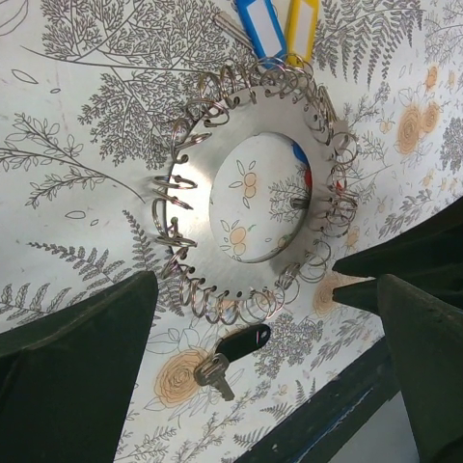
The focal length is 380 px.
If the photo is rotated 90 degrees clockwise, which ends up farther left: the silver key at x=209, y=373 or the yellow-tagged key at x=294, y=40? the silver key
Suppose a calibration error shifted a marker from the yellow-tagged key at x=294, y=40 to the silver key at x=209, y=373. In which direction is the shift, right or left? left
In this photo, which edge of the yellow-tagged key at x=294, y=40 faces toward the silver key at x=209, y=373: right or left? left
